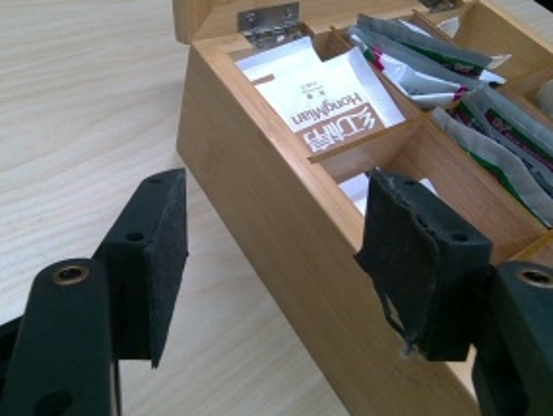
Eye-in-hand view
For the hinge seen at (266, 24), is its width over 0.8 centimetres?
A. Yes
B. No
A
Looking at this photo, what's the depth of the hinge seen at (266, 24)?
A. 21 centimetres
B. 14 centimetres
A
